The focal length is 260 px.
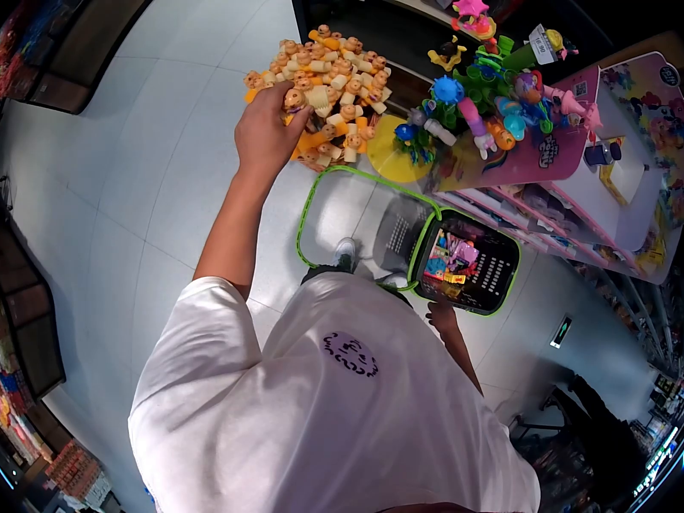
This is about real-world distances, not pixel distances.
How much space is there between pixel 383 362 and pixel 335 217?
43.33 inches

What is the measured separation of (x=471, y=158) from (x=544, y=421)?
7.531 ft

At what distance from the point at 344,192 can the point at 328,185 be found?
91 mm

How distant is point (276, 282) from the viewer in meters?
1.354

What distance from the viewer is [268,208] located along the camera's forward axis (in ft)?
4.503

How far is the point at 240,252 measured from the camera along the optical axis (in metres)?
0.344

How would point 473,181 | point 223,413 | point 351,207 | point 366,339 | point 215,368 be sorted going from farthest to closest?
point 351,207 > point 473,181 > point 366,339 > point 215,368 > point 223,413

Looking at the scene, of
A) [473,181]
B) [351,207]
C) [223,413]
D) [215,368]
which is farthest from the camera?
[351,207]

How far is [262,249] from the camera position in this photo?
1.370 meters

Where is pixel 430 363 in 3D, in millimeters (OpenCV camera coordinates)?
(118, 142, 317)

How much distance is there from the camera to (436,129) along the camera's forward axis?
0.646 metres

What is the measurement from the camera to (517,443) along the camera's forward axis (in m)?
1.487

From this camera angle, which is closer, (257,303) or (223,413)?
(223,413)

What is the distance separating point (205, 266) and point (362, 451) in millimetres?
304

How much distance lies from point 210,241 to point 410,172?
45.29 inches

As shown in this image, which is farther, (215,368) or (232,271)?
(232,271)

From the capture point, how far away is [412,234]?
4.437 ft

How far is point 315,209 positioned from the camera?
1.322 meters

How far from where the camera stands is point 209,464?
124 millimetres

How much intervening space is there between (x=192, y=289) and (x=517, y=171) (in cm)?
78.9

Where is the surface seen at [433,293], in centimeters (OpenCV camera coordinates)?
(36.2, 14.9, 99.9)

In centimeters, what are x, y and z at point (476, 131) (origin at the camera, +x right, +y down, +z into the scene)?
(31.5, -28.9, 50.7)

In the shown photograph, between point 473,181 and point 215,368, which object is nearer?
point 215,368
